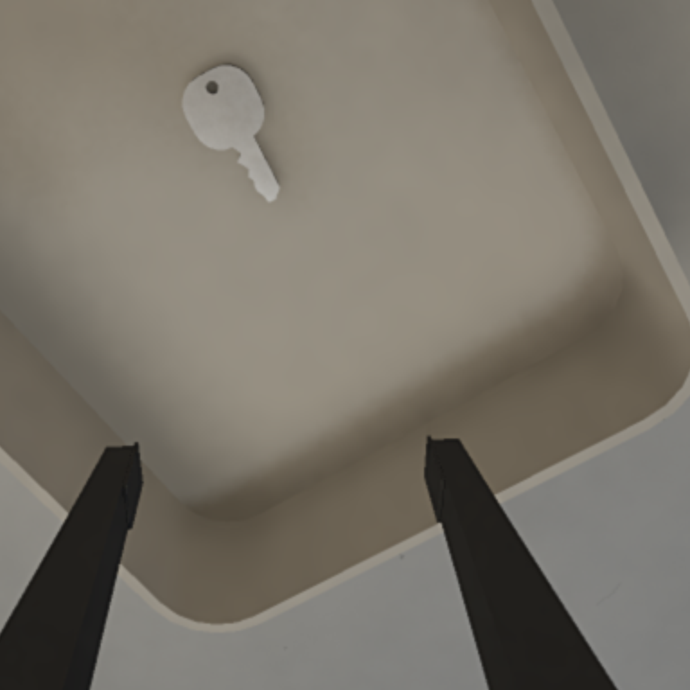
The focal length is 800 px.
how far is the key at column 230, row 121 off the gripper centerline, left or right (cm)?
left 1.5 cm
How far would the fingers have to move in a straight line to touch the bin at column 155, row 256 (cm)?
12.6 cm
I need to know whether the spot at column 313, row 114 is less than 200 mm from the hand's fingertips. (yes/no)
yes
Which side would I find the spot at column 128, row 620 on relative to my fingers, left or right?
left
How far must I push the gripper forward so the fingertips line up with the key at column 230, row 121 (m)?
0.113 m
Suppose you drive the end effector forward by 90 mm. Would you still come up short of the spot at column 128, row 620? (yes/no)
yes
